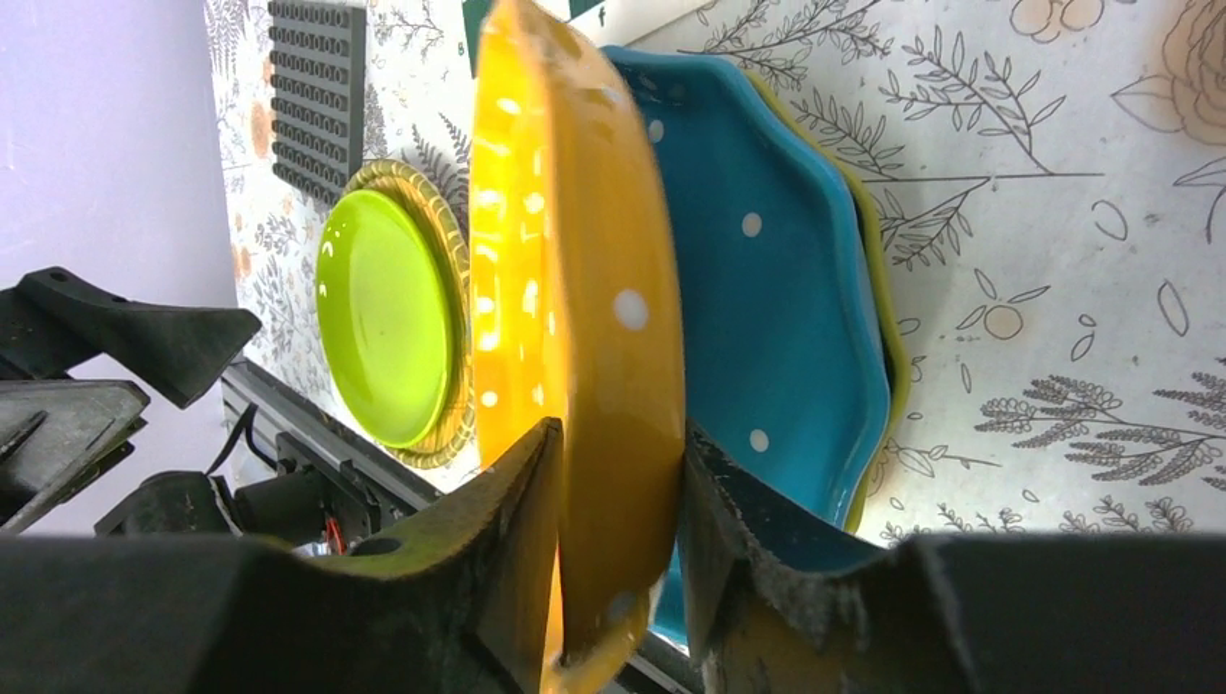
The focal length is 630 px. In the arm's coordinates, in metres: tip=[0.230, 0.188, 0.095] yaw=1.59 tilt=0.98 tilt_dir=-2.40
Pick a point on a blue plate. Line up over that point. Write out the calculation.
Blue plate: pixel (785, 360)
Going straight down, the gripper lands at: (735, 392)
Error right in the picture ≈ 0.015 m
Error up in the picture ≈ 0.012 m
Picture right, in the arm's axes = (cos(yaw), sin(yaw)) = (cos(1.59), sin(1.59)) = (-0.019, 1.000)
Picture up, in the arm's axes = (-sin(yaw), cos(yaw)) = (-1.000, -0.019)
Move = error right × picture right + error up × picture up = 0.015 × (-0.019, 1.000) + 0.012 × (-1.000, -0.019) = (-0.012, 0.015) m
Goal = tip + move = (0.230, 0.188) + (-0.012, 0.015) = (0.218, 0.203) m
Length of the move = √((-0.012)² + 0.015²) = 0.019 m
Lined up before the move (within 0.02 m)? 0.019 < 0.02, so yes
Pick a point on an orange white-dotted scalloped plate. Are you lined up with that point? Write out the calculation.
Orange white-dotted scalloped plate: pixel (576, 295)
Going straight down, the gripper lands at: (735, 392)
Error right in the picture ≈ 0.011 m (measured in the arm's xy plane; from this camera angle, the point appears left of the landing spot)
Error up in the picture ≈ 0.035 m
Picture right, in the arm's axes = (cos(yaw), sin(yaw)) = (cos(1.59), sin(1.59)) = (-0.019, 1.000)
Picture up, in the arm's axes = (-sin(yaw), cos(yaw)) = (-1.000, -0.019)
Move = error right × picture right + error up × picture up = 0.011 × (-0.019, 1.000) + 0.035 × (-1.000, -0.019) = (-0.035, 0.010) m
Goal = tip + move = (0.230, 0.188) + (-0.035, 0.010) = (0.195, 0.198) m
Length of the move = √((-0.035)² + 0.010²) = 0.036 m
Lined up (within 0.02 m)? 0.036 ≥ 0.02, so no
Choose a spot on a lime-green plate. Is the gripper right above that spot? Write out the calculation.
Lime-green plate: pixel (380, 295)
Going straight down, the gripper lands at: (735, 392)
Error right in the picture ≈ -0.270 m
Error up in the picture ≈ 0.007 m
Picture right, in the arm's axes = (cos(yaw), sin(yaw)) = (cos(1.59), sin(1.59)) = (-0.019, 1.000)
Picture up, in the arm's axes = (-sin(yaw), cos(yaw)) = (-1.000, -0.019)
Move = error right × picture right + error up × picture up = -0.270 × (-0.019, 1.000) + 0.007 × (-1.000, -0.019) = (-0.002, -0.270) m
Goal = tip + move = (0.230, 0.188) + (-0.002, -0.270) = (0.228, -0.082) m
Length of the move = √((-0.002)² + (-0.270)²) = 0.270 m
Lined up (within 0.02 m)? 0.270 ≥ 0.02, so no
